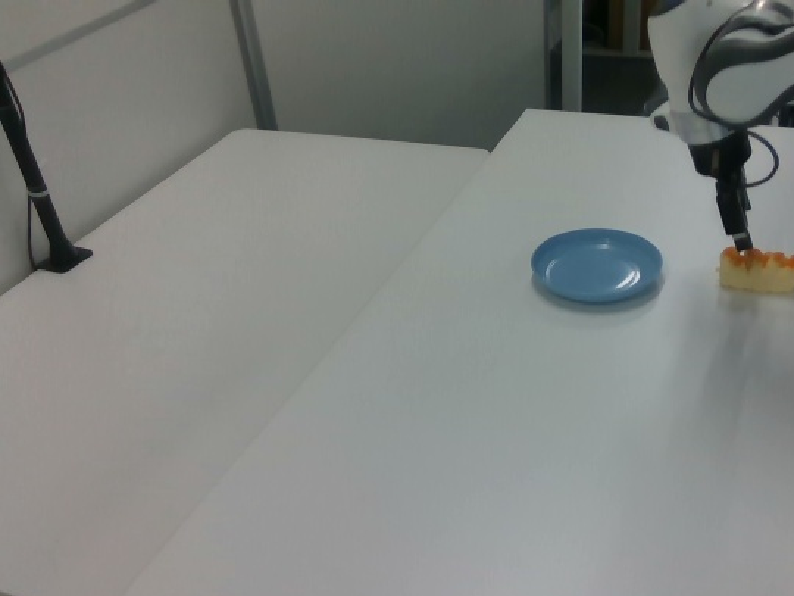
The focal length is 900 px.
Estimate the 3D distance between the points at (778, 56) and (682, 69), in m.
0.155
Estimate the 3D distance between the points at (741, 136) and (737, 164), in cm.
3.5
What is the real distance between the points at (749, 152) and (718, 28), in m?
0.181
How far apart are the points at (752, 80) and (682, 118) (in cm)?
17.1
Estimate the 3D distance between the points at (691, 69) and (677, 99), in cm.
5.0
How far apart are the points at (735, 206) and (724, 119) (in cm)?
17.9
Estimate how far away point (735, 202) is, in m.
1.154
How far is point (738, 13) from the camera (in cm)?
102.7
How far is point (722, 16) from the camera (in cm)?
103.7
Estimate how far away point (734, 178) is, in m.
1.174
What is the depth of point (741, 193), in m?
1.188
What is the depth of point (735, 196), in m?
1.150
